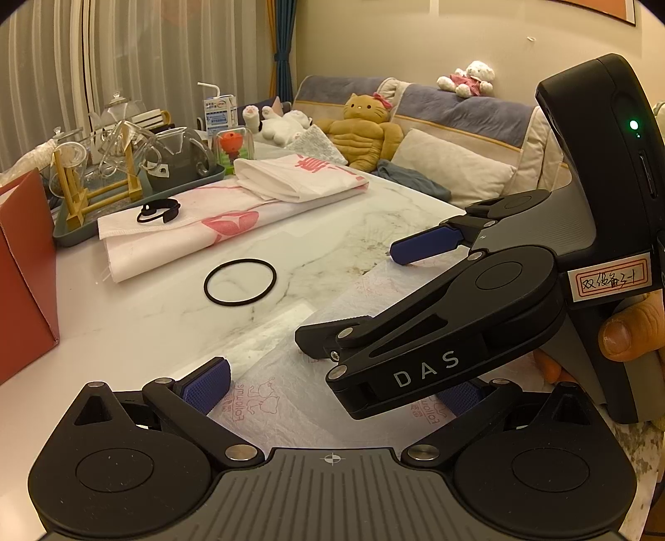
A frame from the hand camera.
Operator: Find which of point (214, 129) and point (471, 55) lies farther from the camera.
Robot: Point (471, 55)
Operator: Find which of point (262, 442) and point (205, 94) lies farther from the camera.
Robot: Point (205, 94)
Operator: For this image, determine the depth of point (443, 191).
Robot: Around 107.6 cm
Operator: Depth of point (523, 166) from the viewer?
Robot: Around 98.2 cm
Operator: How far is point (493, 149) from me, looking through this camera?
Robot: Around 103.9 cm
